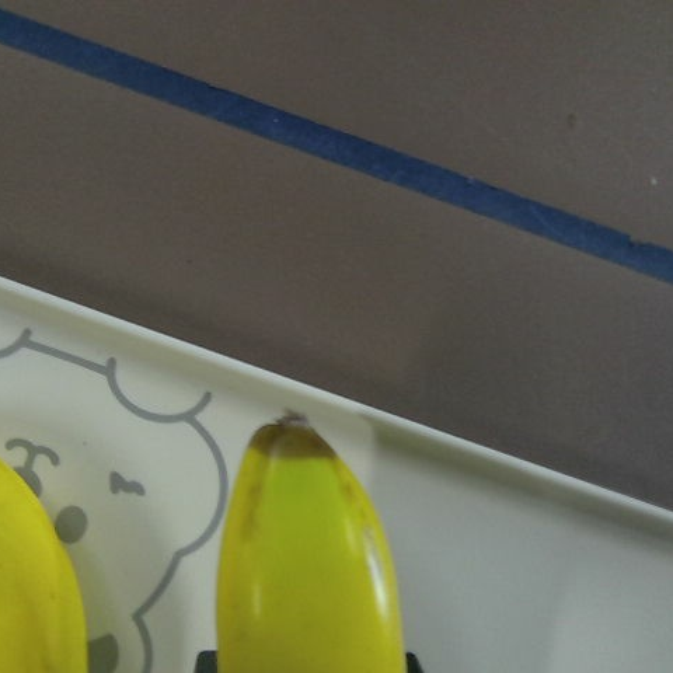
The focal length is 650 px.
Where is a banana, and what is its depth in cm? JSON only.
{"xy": [307, 602], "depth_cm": 12.8}
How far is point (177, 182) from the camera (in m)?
0.19
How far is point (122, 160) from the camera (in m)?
0.19
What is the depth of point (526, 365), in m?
0.20
